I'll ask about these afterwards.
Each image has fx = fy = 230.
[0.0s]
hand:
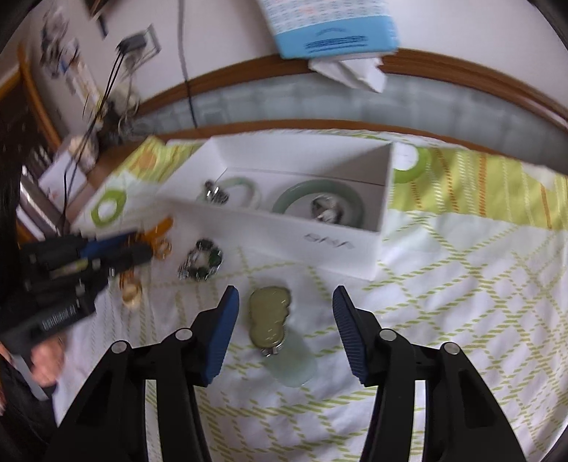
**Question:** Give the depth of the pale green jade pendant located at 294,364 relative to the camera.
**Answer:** The pale green jade pendant located at 294,364 sits about 11.1 cm away.

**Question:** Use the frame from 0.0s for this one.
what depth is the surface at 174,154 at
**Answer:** About 31.1 cm.

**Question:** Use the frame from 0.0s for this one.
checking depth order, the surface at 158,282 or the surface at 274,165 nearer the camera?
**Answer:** The surface at 158,282 is closer.

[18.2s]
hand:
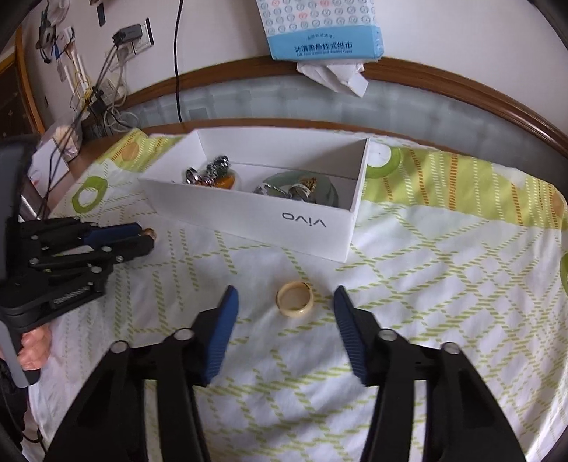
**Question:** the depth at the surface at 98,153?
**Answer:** It's roughly 48.7 cm from the lens.

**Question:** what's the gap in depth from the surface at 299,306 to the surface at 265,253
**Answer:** Roughly 2.9 cm farther from the camera.

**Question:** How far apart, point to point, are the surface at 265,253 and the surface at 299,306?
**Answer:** Roughly 4.6 cm in a straight line.

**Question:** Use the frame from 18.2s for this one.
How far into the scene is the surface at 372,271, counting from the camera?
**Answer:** Approximately 13.8 cm.

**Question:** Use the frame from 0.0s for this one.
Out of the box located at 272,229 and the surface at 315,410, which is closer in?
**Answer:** The surface at 315,410, it seems.

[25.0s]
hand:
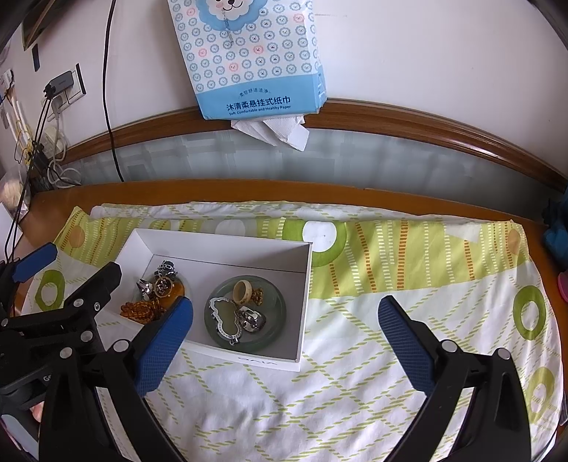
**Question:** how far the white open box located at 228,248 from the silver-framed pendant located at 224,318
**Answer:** They're about 6.3 cm apart.

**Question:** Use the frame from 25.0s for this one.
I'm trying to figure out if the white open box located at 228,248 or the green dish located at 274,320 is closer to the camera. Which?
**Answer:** The green dish is in front.

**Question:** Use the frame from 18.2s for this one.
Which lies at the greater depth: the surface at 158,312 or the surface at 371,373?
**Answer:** The surface at 158,312 is the more distant one.

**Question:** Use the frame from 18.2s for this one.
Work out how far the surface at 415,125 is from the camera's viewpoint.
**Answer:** 31.1 cm or so.

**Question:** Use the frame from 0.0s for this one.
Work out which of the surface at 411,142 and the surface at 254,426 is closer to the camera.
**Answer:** It looks like the surface at 254,426 is nearer.

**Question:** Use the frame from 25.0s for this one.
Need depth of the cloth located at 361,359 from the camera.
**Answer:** The cloth located at 361,359 sits about 15.3 cm away.

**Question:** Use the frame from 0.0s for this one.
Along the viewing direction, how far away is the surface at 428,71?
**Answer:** Roughly 19.7 cm from the viewpoint.

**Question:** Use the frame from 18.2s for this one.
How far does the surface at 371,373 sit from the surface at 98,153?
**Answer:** Estimated: 78.5 cm.

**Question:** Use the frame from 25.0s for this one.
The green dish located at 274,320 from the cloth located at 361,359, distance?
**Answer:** ~7.8 cm

